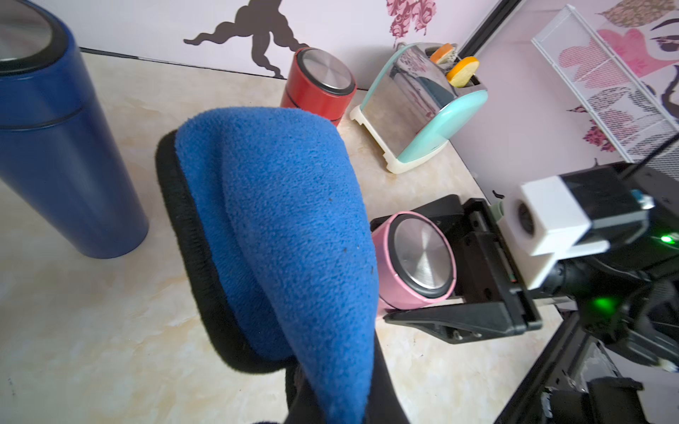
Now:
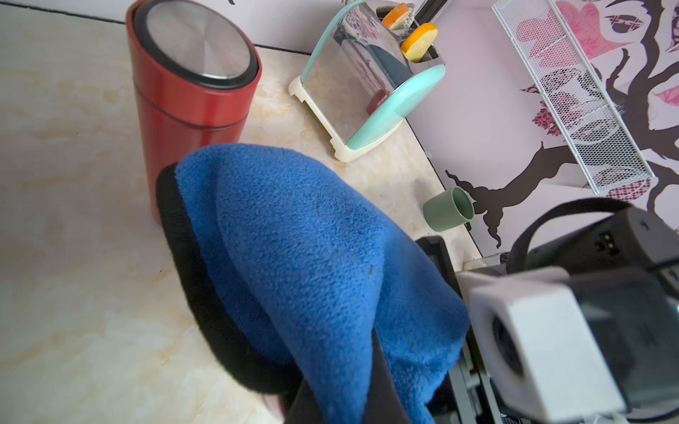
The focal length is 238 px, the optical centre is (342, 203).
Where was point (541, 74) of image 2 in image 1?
[588, 94]
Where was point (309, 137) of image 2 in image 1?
[365, 152]
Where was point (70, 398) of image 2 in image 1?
hidden
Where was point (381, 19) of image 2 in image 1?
[429, 56]
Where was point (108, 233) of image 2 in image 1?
hidden
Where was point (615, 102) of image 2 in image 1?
[674, 115]
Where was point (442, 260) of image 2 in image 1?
[482, 211]
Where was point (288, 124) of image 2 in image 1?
[348, 142]
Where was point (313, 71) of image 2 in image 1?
[371, 100]
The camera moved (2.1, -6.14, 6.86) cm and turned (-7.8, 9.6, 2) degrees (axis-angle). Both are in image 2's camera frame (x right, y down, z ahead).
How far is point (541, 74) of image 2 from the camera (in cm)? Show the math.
Same point in image 1: (588, 94)
Lens distortion: small, but non-square pixels can throw off triangulation
Depth ≈ 51.3 cm
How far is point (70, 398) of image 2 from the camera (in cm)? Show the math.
Same point in image 1: hidden, so can't triangulate
Depth ≈ 19.4 cm
